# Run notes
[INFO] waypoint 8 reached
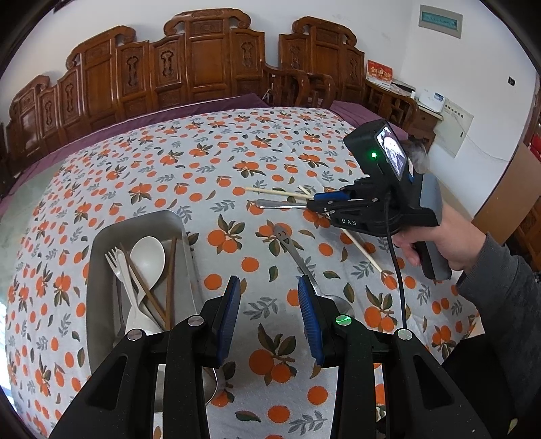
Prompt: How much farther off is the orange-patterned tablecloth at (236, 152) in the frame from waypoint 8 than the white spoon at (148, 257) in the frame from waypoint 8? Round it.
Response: 20 centimeters

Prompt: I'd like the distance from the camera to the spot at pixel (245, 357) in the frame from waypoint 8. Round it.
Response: 18 centimeters

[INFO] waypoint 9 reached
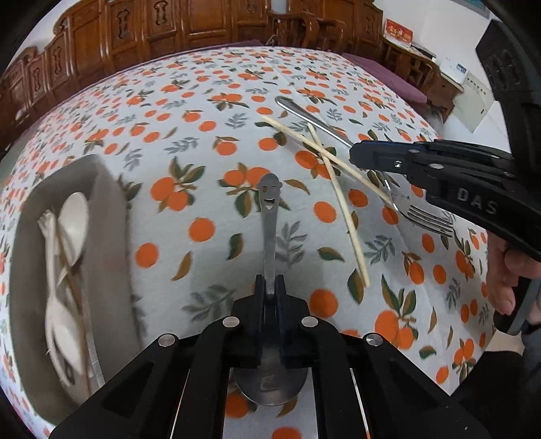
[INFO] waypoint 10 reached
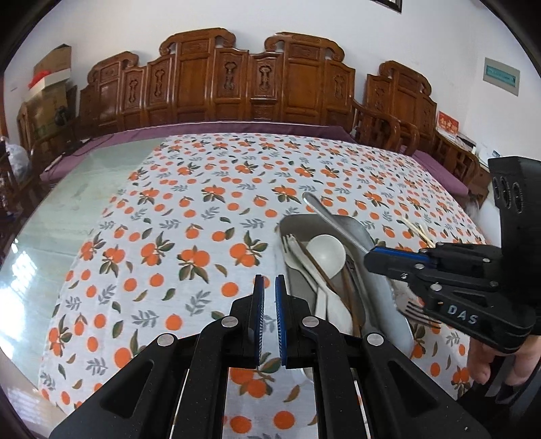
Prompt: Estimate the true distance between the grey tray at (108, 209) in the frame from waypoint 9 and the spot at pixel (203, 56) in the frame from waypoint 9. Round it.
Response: 49 centimeters

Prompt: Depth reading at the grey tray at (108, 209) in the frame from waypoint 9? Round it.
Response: 12 centimeters

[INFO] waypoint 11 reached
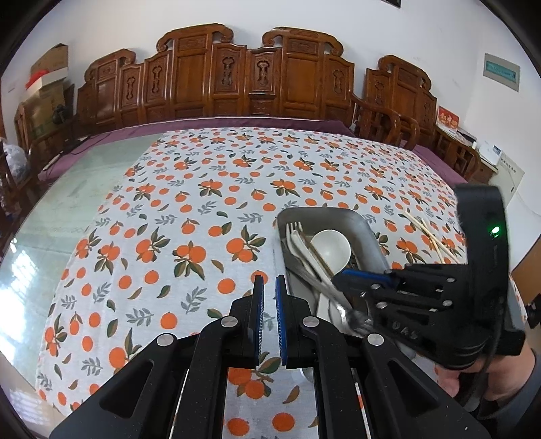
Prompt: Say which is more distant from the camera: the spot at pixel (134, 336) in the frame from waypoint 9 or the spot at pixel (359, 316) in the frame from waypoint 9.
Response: The spot at pixel (359, 316) in the frame from waypoint 9

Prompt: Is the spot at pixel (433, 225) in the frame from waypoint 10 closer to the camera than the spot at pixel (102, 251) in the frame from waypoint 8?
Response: No

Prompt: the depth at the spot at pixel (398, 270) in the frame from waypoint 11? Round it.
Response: 16 centimeters

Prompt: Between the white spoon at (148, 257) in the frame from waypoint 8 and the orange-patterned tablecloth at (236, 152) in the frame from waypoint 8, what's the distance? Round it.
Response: 29 centimeters

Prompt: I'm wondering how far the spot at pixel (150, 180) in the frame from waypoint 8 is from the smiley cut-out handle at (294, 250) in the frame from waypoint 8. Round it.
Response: 30 centimeters

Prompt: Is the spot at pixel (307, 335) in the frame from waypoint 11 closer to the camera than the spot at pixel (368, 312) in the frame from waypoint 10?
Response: Yes

